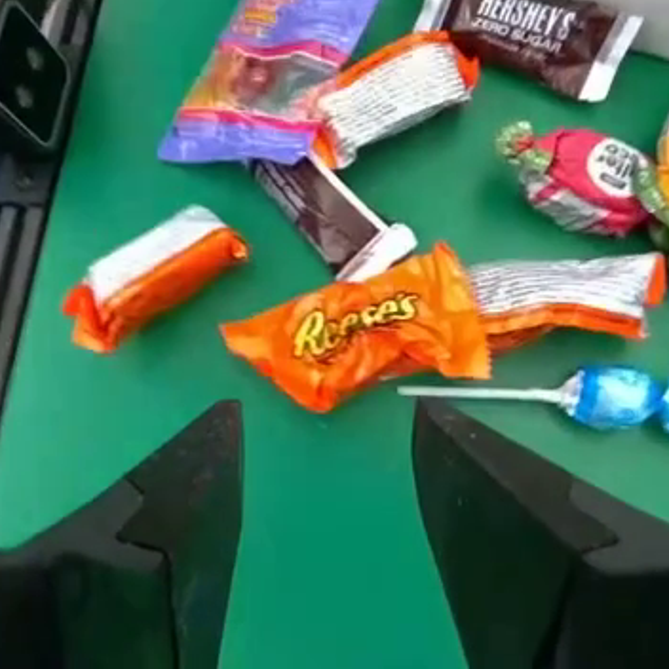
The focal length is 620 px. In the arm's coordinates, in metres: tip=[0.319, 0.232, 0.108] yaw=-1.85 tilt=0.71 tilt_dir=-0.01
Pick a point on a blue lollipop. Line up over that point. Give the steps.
Blue lollipop: pixel (628, 398)
Where the gripper would land: (370, 481)
Offset right in the picture ≈ 0.079 m
Offset up in the picture ≈ 0.023 m
Picture right, in the arm's axes = (cos(yaw), sin(yaw)) = (cos(-1.85), sin(-1.85)) = (-0.276, -0.961)
Picture up, in the arm's axes = (-sin(yaw), cos(yaw)) = (0.961, -0.276)
Move = offset right × picture right + offset up × picture up = 0.079 × (-0.276, -0.961) + 0.023 × (0.961, -0.276) = (0.000, -0.082) m
Target = tip + move = (0.319, 0.232) + (0.000, -0.082) = (0.319, 0.150) m
Distance to move = √(0.000² + (-0.082)²) = 0.082 m
Lined up before the move (within 0.02 m)? 0.082 ≥ 0.02, so no
